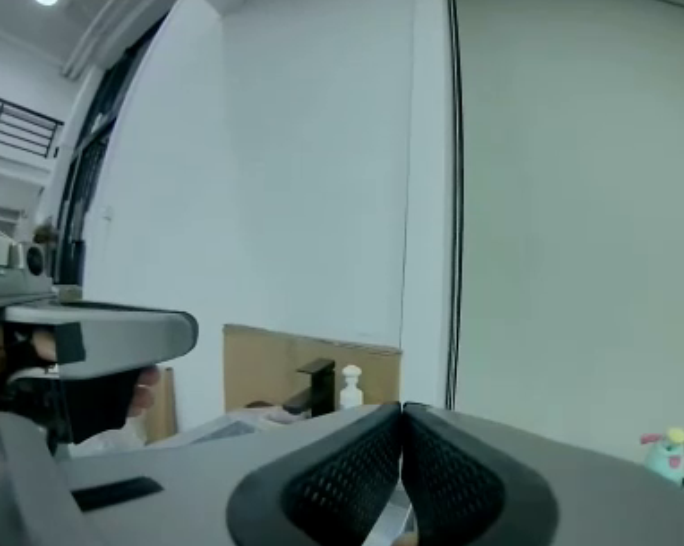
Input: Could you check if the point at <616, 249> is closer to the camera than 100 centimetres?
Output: Yes
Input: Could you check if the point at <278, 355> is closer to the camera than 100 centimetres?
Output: Yes
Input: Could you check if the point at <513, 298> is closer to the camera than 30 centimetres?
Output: No
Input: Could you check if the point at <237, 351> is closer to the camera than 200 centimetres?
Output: Yes
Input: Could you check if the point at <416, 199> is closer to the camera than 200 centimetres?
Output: Yes
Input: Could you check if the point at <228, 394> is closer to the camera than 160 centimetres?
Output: Yes
